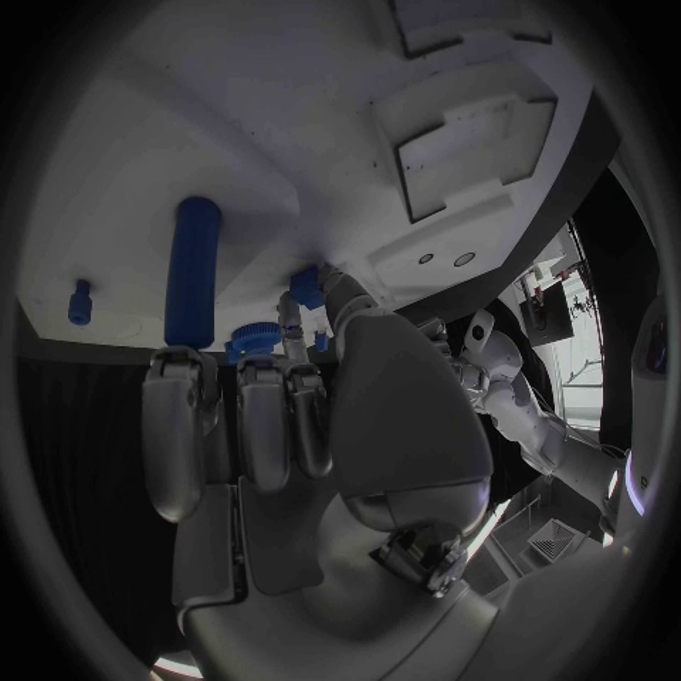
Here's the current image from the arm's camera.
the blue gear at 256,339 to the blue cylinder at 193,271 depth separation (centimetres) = 15.1
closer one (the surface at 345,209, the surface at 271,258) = surface at 345,209
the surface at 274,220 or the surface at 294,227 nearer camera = surface at 274,220
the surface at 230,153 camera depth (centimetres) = 4.0
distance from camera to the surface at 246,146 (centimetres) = 4.4
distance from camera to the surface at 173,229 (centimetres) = 5.0
